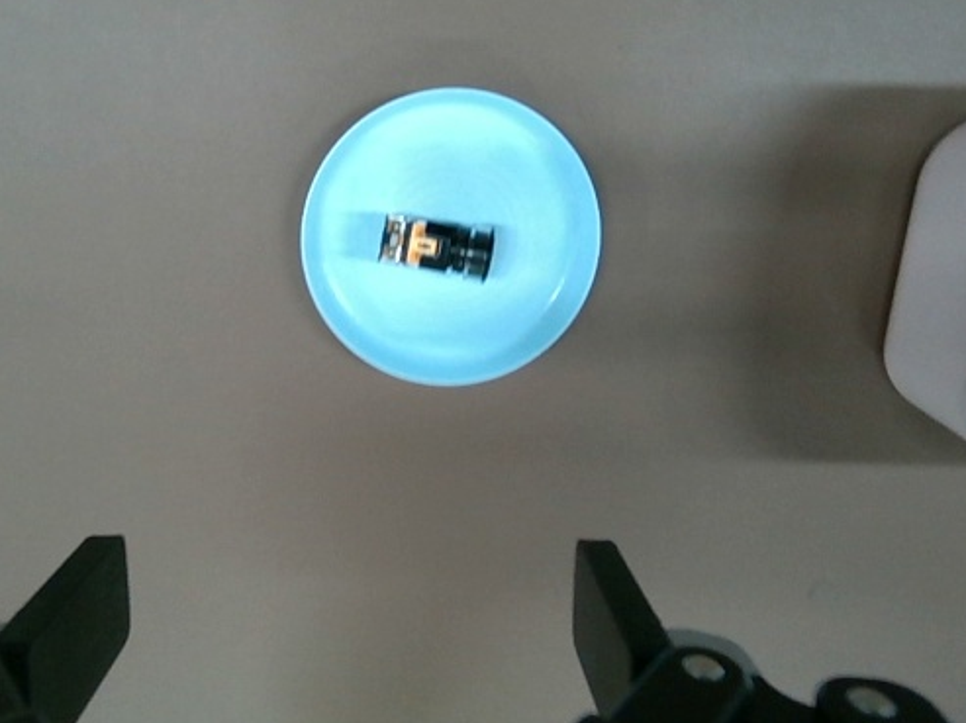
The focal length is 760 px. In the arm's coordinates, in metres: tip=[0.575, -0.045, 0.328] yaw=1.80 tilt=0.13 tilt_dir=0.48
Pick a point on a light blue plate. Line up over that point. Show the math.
Light blue plate: pixel (455, 153)
Where the gripper would land: (365, 282)
Error right in the picture ≈ 0.059 m
Error up in the picture ≈ 0.081 m
Picture right, in the arm's axes = (cos(yaw), sin(yaw)) = (cos(1.80), sin(1.80)) = (-0.227, 0.974)
Picture up, in the arm's axes = (-sin(yaw), cos(yaw)) = (-0.974, -0.227)
Move = error right * picture right + error up * picture up = 0.059 * (-0.227, 0.974) + 0.081 * (-0.974, -0.227) = (-0.092, 0.039) m
Goal = tip + move = (0.575, -0.045) + (-0.092, 0.039) = (0.483, -0.006) m
Length of the move = sqrt((-0.092)^2 + 0.039^2) = 0.100 m
Lined up already (within 0.02 m)? 0.100 >= 0.02, so no
